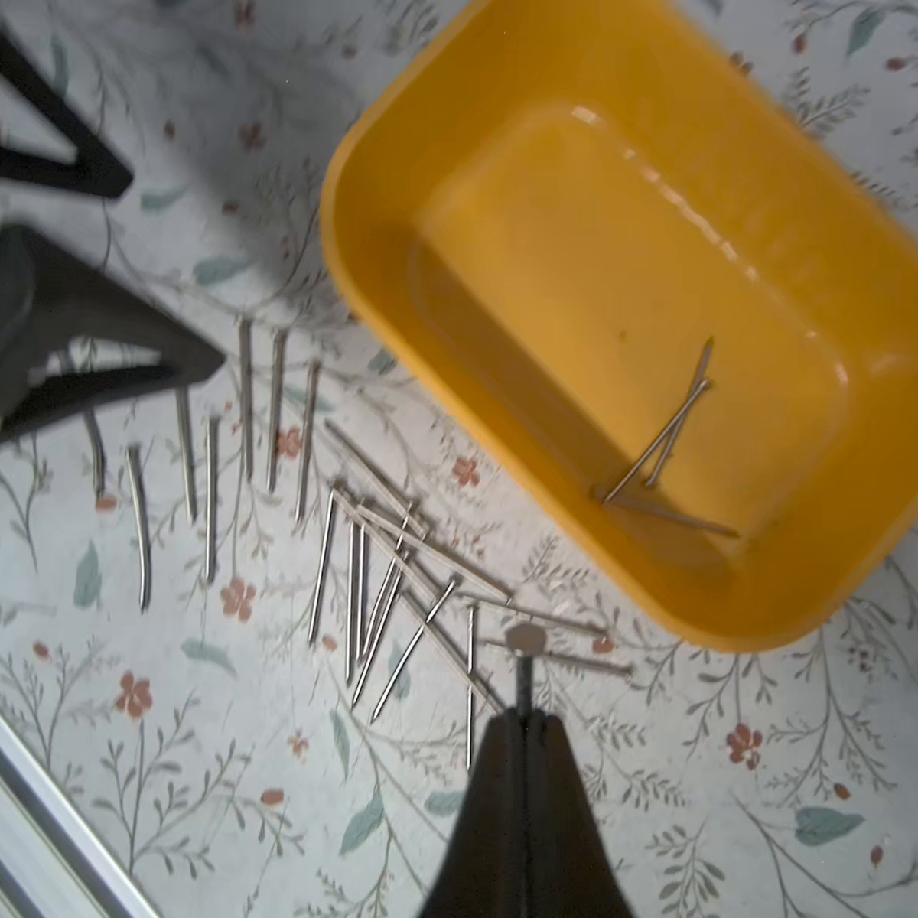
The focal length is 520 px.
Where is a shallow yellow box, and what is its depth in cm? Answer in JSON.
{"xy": [581, 205], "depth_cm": 25.6}
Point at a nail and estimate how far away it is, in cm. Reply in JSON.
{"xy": [703, 361], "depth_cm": 25.2}
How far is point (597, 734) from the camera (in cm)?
24.4
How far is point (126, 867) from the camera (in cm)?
23.5
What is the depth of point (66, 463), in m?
0.245
